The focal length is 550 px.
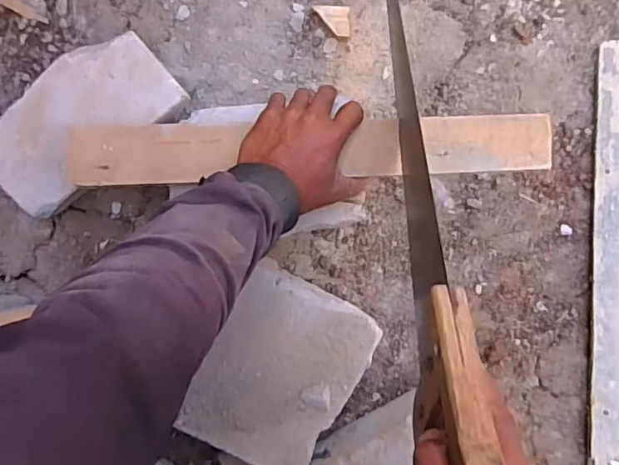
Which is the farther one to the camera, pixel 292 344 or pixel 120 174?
pixel 292 344

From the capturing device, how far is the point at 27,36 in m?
0.618

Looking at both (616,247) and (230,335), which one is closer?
(230,335)

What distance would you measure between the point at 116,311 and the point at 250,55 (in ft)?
1.406

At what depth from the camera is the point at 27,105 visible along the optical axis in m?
0.537

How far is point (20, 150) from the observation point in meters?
0.547

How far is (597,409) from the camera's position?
0.648 meters

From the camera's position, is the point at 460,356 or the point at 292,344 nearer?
the point at 460,356

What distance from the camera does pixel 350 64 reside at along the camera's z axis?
24.96 inches

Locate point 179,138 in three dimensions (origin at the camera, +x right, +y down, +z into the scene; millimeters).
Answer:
(-122, -88, 518)

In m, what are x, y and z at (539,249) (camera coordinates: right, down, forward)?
(0.278, 0.021, 0.669)

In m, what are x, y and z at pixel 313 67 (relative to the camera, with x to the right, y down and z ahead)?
(0.004, -0.189, 0.637)

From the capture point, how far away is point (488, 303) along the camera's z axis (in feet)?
2.222

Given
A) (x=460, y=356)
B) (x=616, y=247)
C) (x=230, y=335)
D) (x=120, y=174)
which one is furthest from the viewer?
(x=616, y=247)

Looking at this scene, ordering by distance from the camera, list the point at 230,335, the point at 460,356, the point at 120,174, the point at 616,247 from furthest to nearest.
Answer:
the point at 616,247 > the point at 230,335 > the point at 120,174 > the point at 460,356

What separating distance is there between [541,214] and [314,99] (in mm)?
316

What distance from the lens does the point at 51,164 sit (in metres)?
0.541

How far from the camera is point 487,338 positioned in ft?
2.216

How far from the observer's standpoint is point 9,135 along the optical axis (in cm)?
54.0

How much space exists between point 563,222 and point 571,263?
52 mm

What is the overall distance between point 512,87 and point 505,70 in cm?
2.1

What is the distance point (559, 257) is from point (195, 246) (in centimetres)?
49.3

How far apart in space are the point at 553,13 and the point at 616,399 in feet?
1.489
